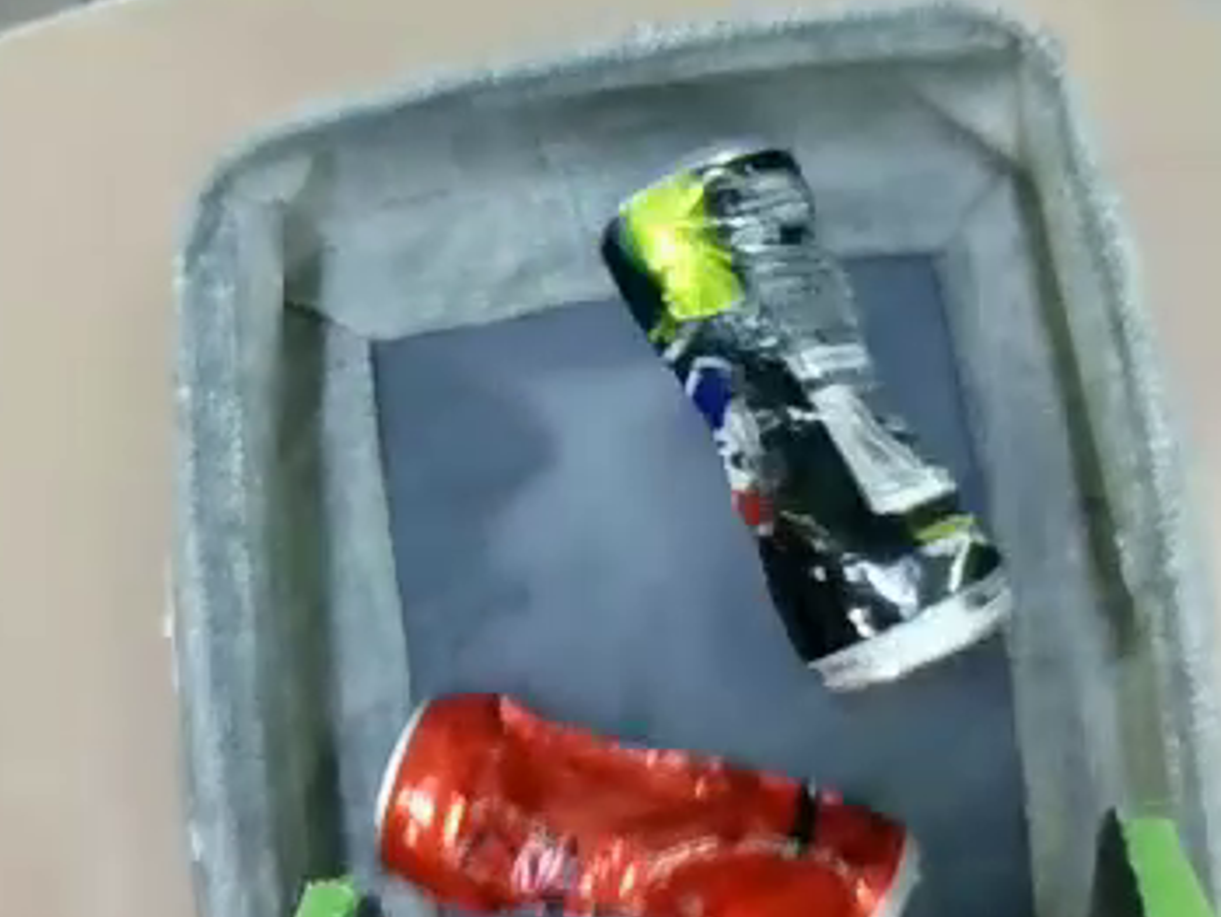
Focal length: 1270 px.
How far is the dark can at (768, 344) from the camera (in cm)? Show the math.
Actual span ≈ 13.0 cm
Opposite edges: (681, 169), (928, 664)
Span in pixels = √((928 − 681)² + (664 − 169)²) = 553 px
Depth = focal length × actual span ÷ span in pixels = 1270 × 13.0 ÷ 553 = 29.9 cm
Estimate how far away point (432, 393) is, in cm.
35.5
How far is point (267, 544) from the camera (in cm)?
31.3
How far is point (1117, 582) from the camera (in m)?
0.29
